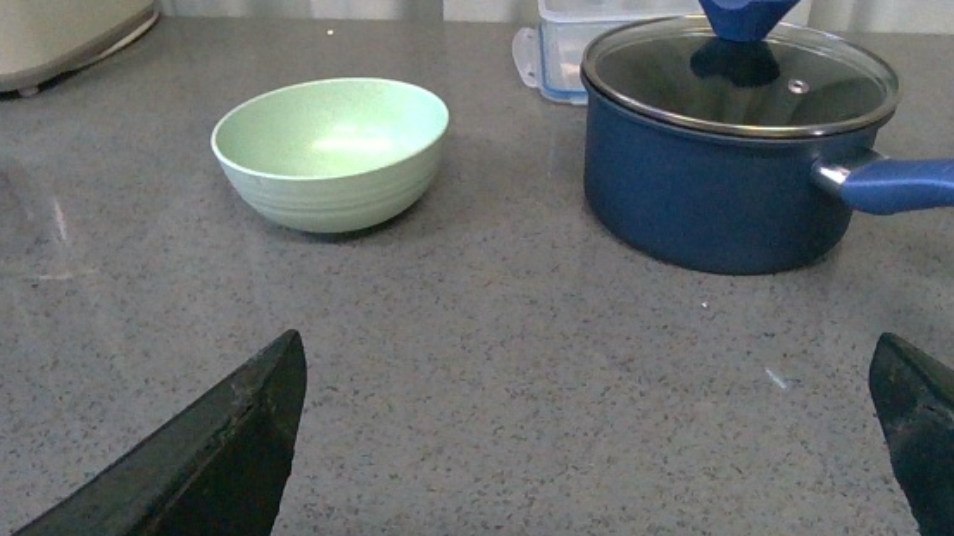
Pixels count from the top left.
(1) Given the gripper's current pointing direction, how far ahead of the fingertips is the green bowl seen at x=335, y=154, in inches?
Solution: Moving straight along its axis, the tool tip reaches the level of the green bowl seen at x=335, y=154 after 13 inches.
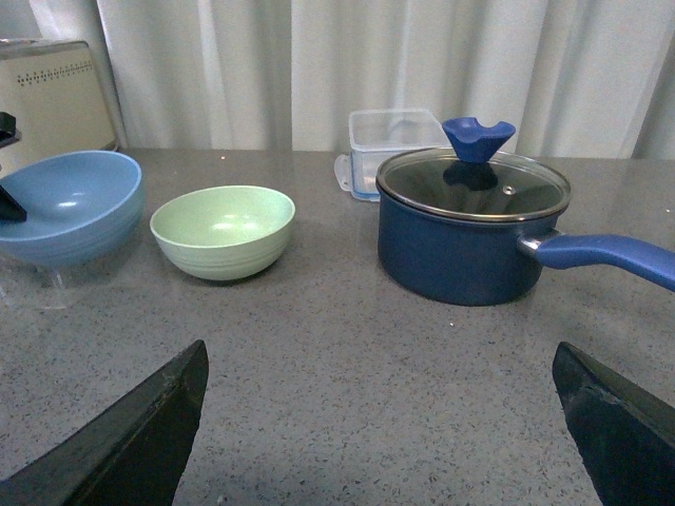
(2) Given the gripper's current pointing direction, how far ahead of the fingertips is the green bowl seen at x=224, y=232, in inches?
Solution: Moving straight along its axis, the tool tip reaches the level of the green bowl seen at x=224, y=232 after 13 inches.
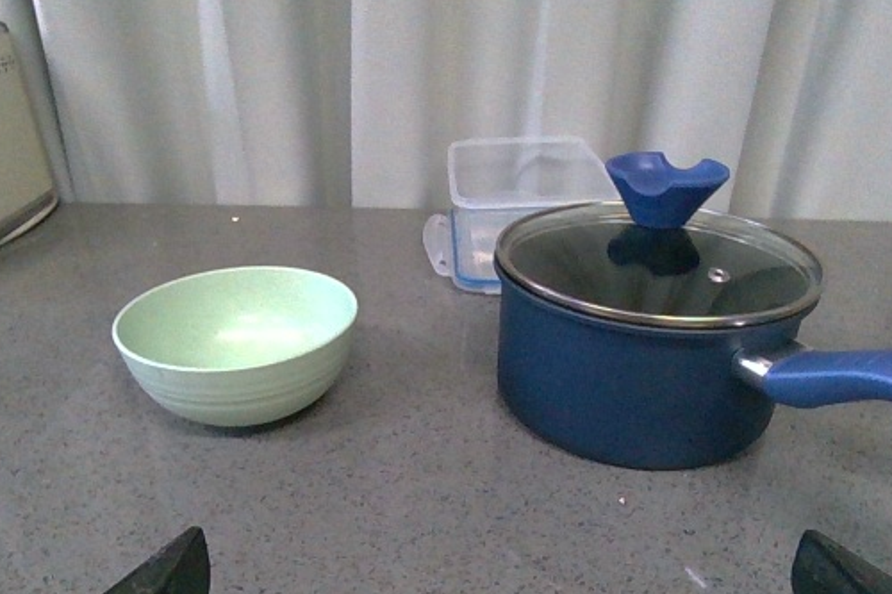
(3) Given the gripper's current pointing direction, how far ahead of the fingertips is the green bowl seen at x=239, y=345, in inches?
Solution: Moving straight along its axis, the tool tip reaches the level of the green bowl seen at x=239, y=345 after 13 inches.
